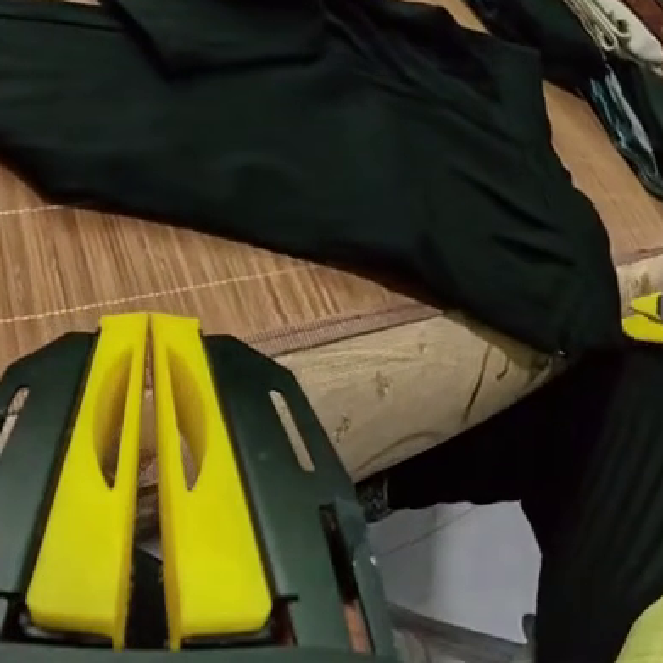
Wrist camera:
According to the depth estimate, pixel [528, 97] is 66.9 cm from the camera.
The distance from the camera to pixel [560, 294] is 54.2 cm.
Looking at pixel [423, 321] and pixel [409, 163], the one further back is pixel [409, 163].
